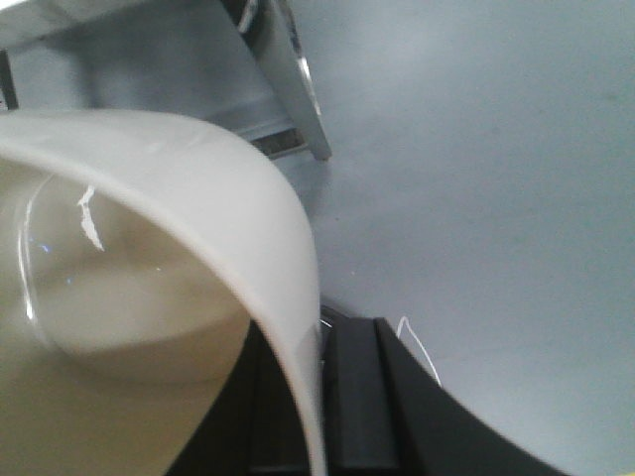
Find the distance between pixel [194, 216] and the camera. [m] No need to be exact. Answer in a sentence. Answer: Pixel [194, 216] appears at a camera distance of 0.10 m.
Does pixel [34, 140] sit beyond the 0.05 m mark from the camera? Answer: yes
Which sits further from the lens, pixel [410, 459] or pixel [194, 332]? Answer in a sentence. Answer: As for pixel [194, 332] and pixel [410, 459], the farther away is pixel [194, 332].
